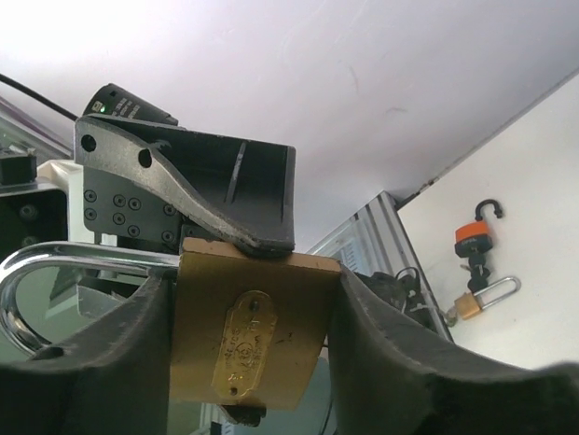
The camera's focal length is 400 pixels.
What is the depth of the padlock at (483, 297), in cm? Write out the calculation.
Physical size ≈ 8.3 cm
Opposite edges: (456, 311), (519, 280)
Apparent size = √((519 - 456)² + (311 - 280)²) = 70 px
Distance from the camera = focal length × physical size / apparent size = 400 × 8.3 / 70 = 47.4 cm
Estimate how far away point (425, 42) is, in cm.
60.5
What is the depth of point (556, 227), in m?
0.487
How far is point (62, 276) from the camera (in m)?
0.890
